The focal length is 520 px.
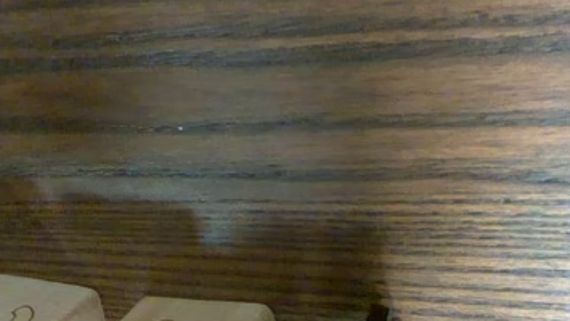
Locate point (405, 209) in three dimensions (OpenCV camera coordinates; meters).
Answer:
(0.020, 0.008, 0.084)

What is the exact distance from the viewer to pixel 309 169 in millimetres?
88

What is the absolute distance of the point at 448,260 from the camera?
85 millimetres

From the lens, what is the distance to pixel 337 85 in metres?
0.08

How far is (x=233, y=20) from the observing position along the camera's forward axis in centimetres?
8.3

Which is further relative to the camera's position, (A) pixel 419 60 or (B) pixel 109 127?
(B) pixel 109 127

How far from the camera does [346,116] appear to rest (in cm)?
8.2

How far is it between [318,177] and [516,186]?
3.1 cm

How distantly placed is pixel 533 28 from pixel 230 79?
4.6cm

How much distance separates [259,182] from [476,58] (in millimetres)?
41

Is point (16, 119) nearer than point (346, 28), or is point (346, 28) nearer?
point (346, 28)

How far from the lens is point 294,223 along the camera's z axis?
0.09 meters

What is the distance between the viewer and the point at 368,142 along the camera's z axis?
0.271 feet

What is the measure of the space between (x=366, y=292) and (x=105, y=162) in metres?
0.06

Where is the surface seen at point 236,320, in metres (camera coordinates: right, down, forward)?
(-0.009, 0.030, 0.096)

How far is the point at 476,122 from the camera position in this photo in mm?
76

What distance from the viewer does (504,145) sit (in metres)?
0.08

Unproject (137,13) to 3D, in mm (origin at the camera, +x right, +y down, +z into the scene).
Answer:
(-24, -24, 88)

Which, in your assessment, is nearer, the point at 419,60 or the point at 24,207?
the point at 419,60

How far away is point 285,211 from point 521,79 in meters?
0.04

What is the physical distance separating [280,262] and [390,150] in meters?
0.03
